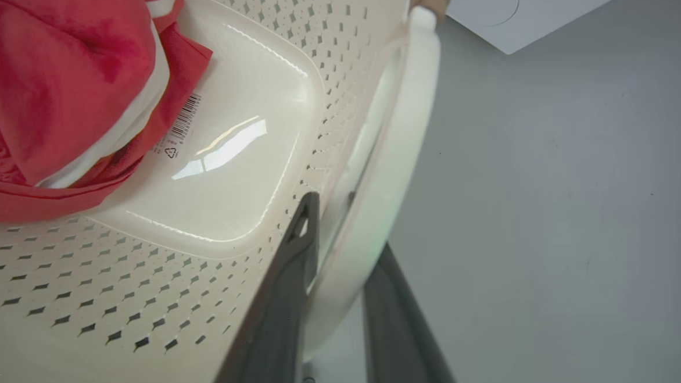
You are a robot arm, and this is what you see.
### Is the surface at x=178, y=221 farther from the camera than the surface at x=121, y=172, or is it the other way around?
the surface at x=178, y=221

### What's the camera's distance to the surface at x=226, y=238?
253 mm

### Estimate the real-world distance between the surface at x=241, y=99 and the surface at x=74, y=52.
120 mm

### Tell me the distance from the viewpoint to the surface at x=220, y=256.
243 mm

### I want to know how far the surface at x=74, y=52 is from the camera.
157 mm

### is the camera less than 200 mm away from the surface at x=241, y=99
no

